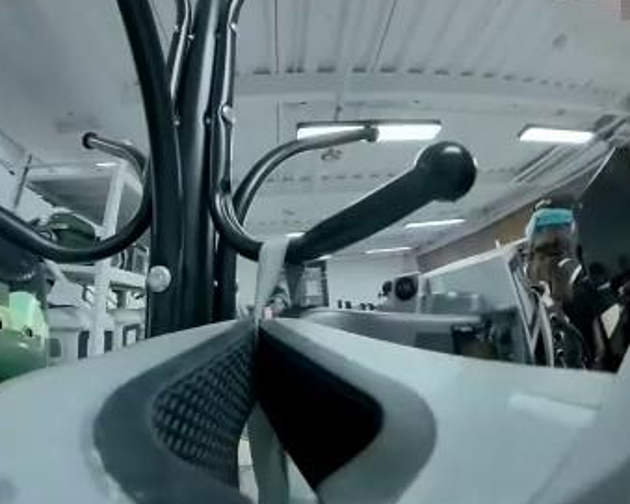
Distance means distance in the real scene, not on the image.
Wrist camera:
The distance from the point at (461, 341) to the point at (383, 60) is 2.18 metres.
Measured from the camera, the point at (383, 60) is 1.75 metres away.
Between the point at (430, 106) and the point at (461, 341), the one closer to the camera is the point at (461, 341).
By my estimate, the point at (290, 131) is 2.52 metres from the camera.
